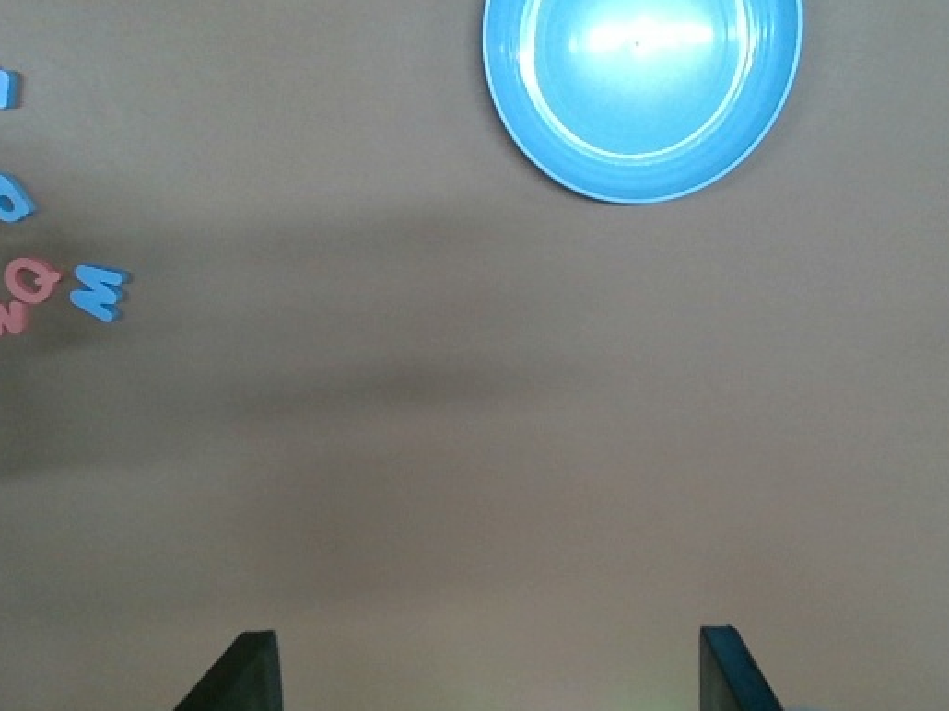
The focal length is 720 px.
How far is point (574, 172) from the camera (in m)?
0.471
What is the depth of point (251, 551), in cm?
58.5
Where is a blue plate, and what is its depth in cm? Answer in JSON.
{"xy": [642, 52], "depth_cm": 45.7}
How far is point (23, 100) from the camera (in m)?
0.465
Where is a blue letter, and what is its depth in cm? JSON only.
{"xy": [8, 199], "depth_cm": 48.4}
